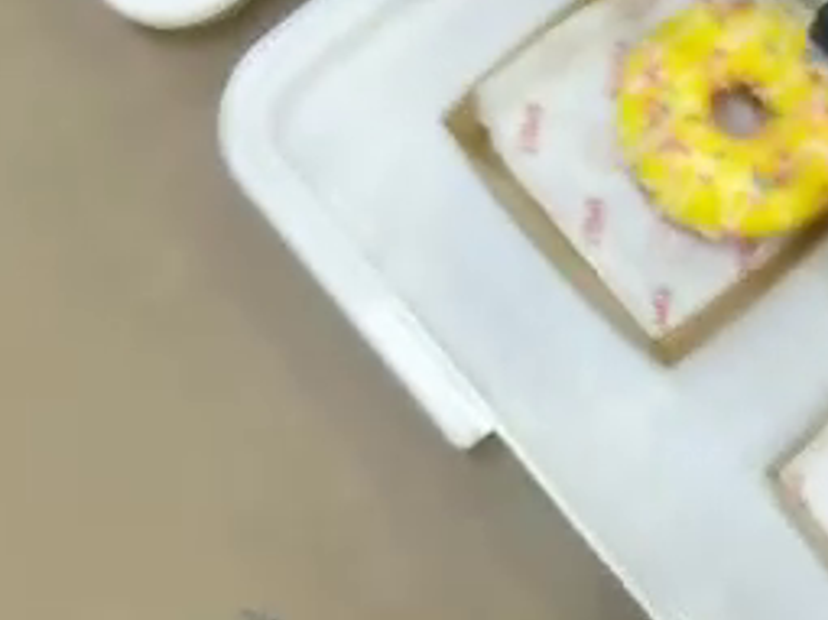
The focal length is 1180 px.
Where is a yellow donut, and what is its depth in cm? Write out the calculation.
Position in the image: (745, 134)
Opposite edges: (658, 26), (811, 220)
Size in pixels = sqrt((811 - 658)^2 + (220 - 26)^2) = 247 px
Actual size: about 9.4 cm
Distance = focal length * actual size / size in pixels = 1180 * 9.4 / 247 = 44.9 cm
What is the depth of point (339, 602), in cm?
44.0
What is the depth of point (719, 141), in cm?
42.8
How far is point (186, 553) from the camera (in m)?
0.447
